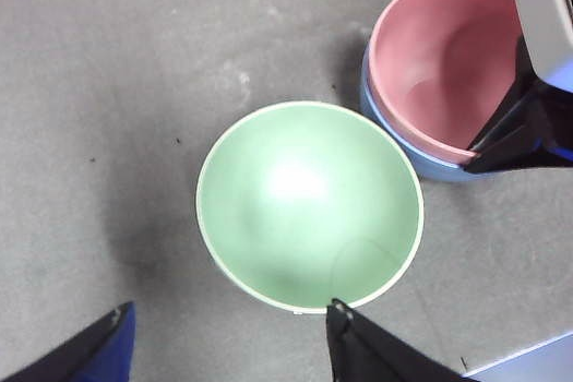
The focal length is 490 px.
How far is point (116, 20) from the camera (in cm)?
46.6
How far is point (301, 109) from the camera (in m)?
0.354
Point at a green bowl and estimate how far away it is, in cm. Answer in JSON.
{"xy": [309, 199], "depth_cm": 39.5}
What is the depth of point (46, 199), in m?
0.408
